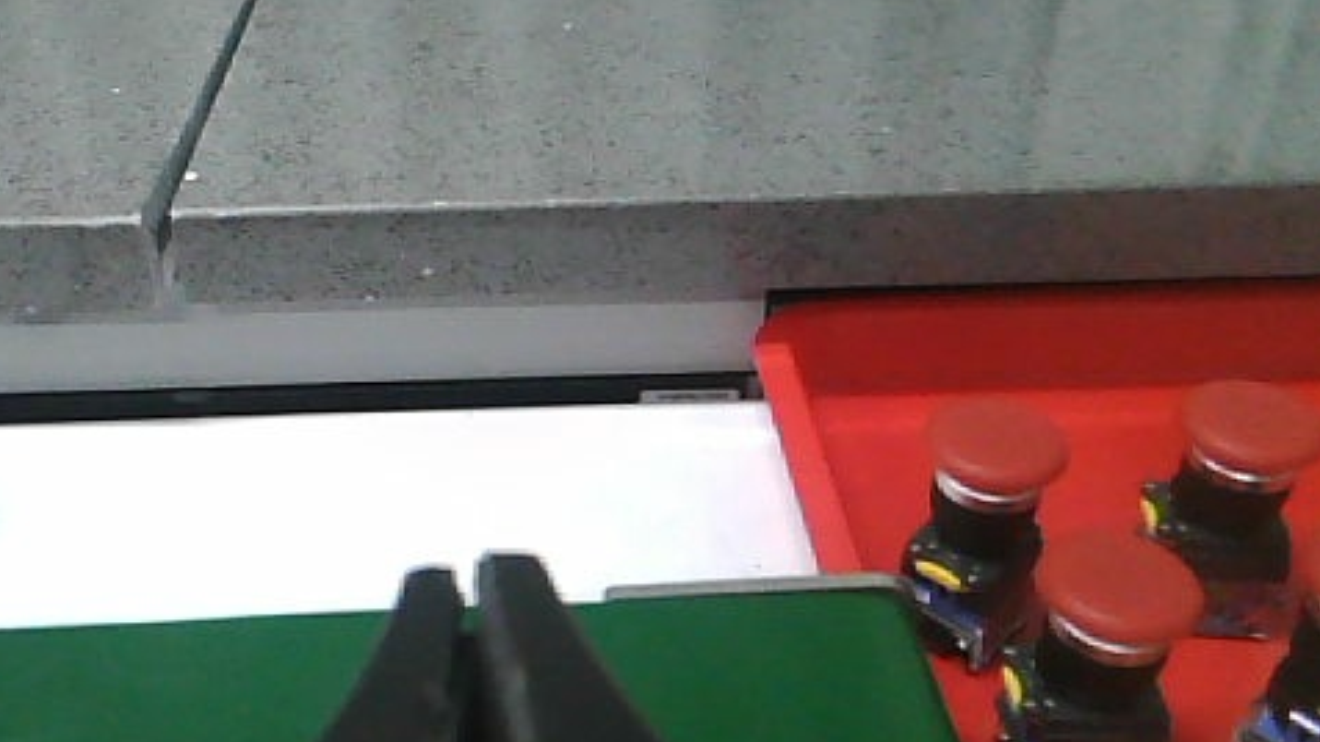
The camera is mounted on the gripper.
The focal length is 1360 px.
For the red button near (992,444), the width is 3.5 centimeters.
The red button near (992,444) appears at a camera distance of 38.2 centimeters.
A straight line from the red button near (992,444) to the red tray near (856,369) would be 14.0 centimeters long.
